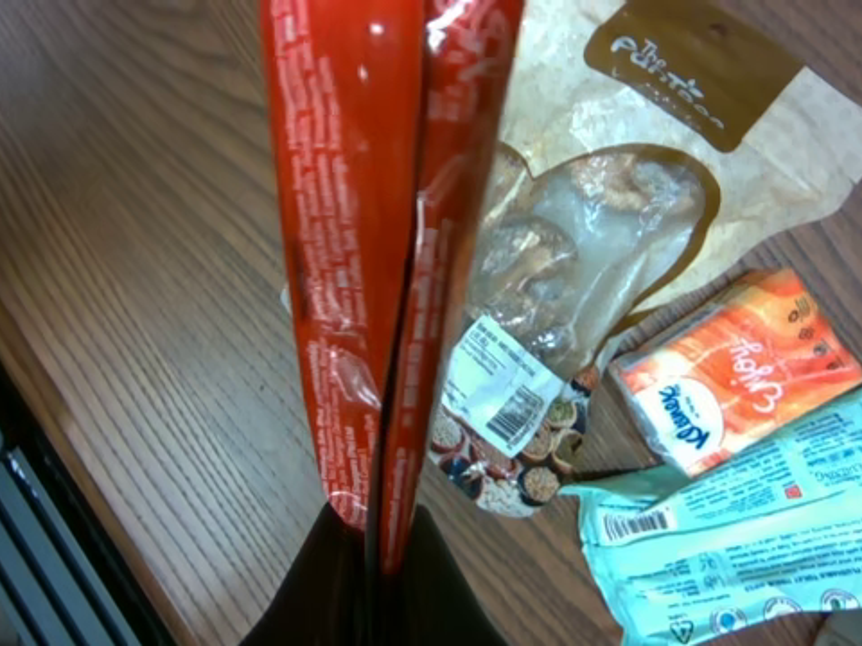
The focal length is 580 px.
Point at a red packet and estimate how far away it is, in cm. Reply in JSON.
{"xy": [376, 270], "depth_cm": 7.4}
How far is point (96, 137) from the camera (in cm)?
31.0
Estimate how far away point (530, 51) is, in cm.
24.0
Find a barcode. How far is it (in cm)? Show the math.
Location: (507, 399)
Opposite edges: (499, 435), (538, 397)
Apparent size = sqrt((538 - 499)**2 + (435 - 397)**2) = 54 px
Physical size ~ 2.2 cm
Distance from the camera = focal length * physical size / apparent size = 580 * 2.2 / 54 = 23.6 cm
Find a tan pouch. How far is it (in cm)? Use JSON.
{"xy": [677, 144], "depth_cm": 22.0}
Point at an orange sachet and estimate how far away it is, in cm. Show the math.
Location: (740, 366)
Opposite edges: (644, 437), (822, 316)
Apparent size = sqrt((822 - 644)**2 + (437 - 316)**2) = 215 px
Physical size ~ 7.9 cm
Distance from the camera = focal length * physical size / apparent size = 580 * 7.9 / 215 = 21.3 cm
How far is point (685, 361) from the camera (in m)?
0.221
